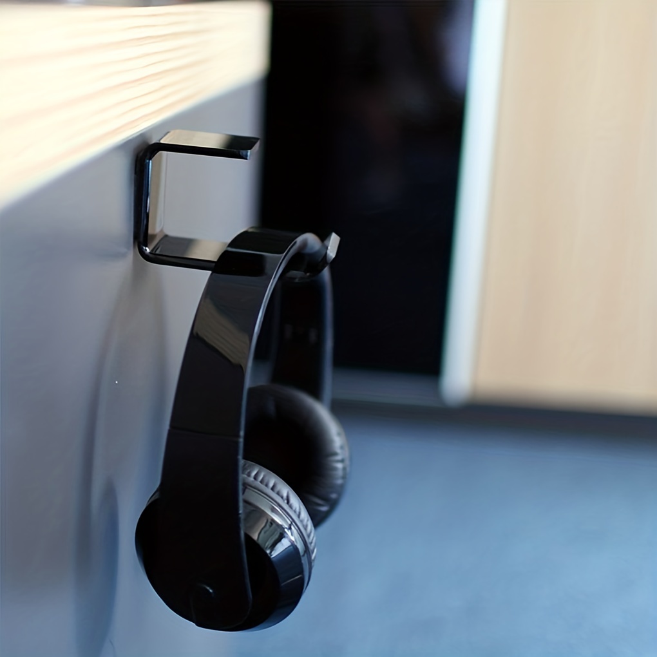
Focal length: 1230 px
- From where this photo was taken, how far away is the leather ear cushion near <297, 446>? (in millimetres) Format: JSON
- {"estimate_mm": 701}
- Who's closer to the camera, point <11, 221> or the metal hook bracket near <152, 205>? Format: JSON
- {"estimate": "point <11, 221>"}
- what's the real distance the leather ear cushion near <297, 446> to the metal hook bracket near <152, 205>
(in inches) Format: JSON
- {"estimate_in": 7.9}
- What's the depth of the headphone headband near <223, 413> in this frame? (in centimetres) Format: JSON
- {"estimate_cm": 50.0}
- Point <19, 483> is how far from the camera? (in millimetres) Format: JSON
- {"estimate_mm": 455}
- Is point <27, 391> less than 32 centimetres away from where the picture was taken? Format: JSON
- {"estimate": false}
